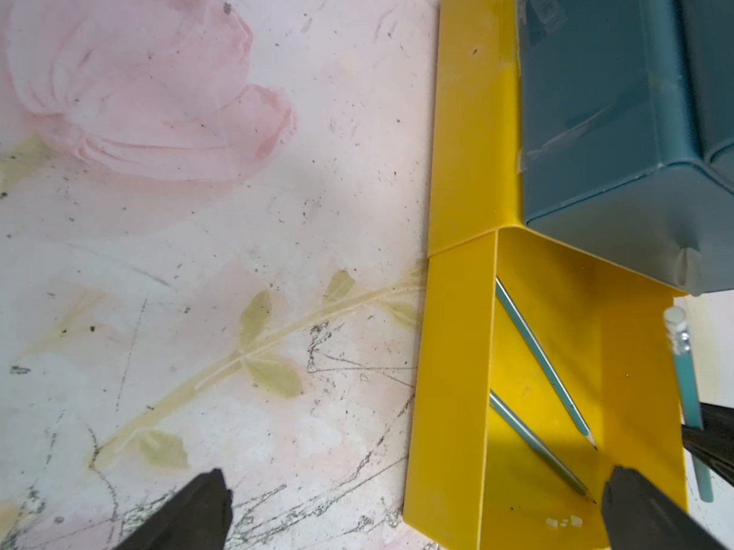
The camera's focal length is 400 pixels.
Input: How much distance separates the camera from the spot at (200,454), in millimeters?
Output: 178mm, roughly.
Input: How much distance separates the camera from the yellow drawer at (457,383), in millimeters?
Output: 195mm, roughly.
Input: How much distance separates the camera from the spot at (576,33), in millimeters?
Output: 173mm, roughly.
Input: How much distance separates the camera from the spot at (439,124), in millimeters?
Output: 262mm, roughly.
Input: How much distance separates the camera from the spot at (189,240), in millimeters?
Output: 191mm, roughly.
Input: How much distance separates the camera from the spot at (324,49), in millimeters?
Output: 244mm, roughly.
